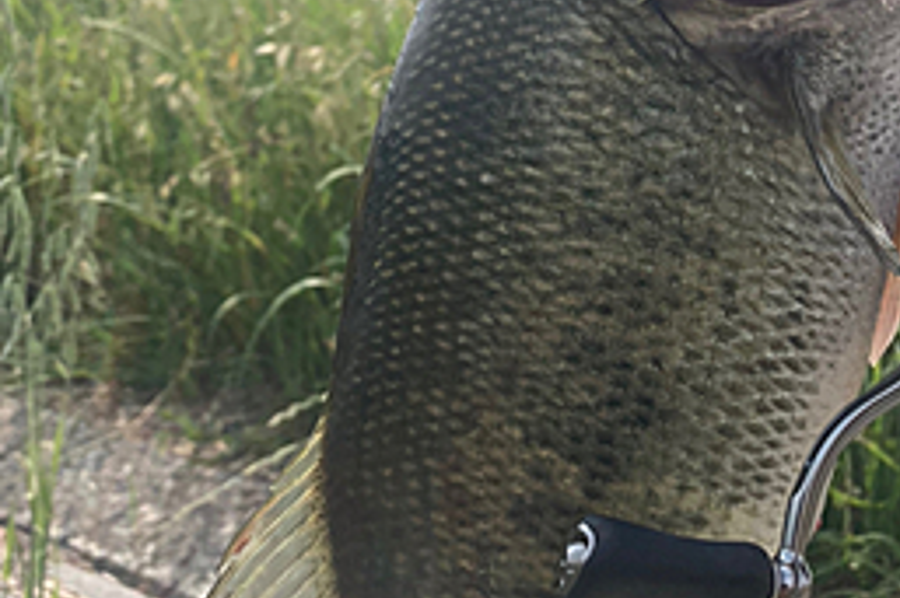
### How far is the point at (x=719, y=183) from me, looking through this camera in cm?
The depth is 36.8 cm.

### How far is the black foam grip from me, looking through this camera in cm?
The depth is 32.4 cm.

### How far is the point at (x=649, y=187) from me, looking through this camera in cm?
The depth is 36.7 cm.

### How far is the point at (x=751, y=260) from me, looking through this camera in cm?
The depth is 37.4 cm.

